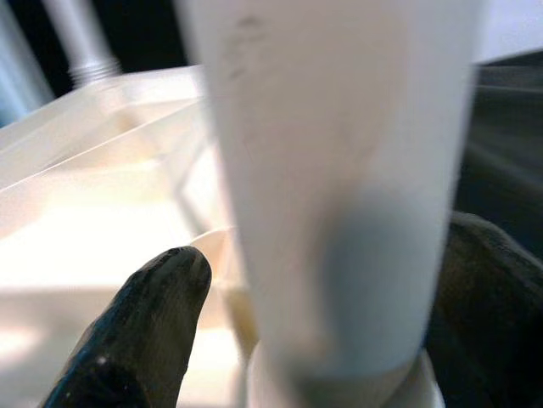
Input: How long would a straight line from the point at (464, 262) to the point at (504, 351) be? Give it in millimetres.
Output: 17 mm
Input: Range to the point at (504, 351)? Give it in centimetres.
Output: 6.2 cm
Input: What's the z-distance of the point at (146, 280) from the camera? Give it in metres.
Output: 0.074 m
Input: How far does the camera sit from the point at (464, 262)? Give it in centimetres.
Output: 7.1 cm
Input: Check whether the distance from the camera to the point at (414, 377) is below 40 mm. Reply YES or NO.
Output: NO
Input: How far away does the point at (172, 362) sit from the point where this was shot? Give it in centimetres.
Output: 7.1 cm
